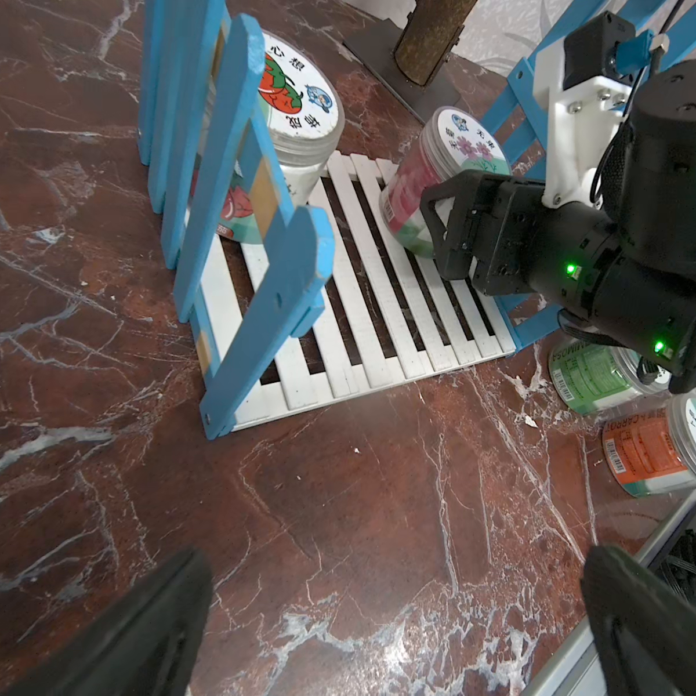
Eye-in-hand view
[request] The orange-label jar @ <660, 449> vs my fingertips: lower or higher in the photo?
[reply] Higher
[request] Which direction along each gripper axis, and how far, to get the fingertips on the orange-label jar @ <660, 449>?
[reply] 25.9 centimeters to the right, then 16.7 centimeters down, then 23.4 centimeters forward
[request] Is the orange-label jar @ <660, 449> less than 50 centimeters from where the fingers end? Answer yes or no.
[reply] Yes
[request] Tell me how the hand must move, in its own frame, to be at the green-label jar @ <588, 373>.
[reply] 19.6 centimeters to the right, then 11.3 centimeters down, then 27.9 centimeters forward
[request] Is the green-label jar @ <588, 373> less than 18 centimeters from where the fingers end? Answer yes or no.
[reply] No
